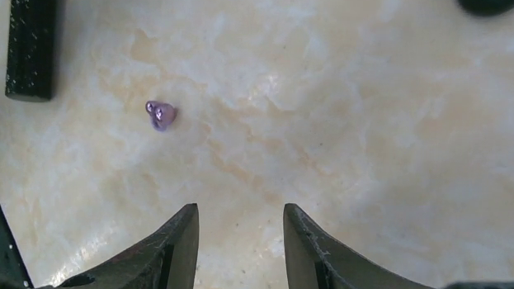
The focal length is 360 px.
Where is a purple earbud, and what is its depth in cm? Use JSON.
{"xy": [162, 111], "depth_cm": 30.1}
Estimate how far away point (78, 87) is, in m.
0.36
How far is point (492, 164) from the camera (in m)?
0.22
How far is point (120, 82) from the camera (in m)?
0.34
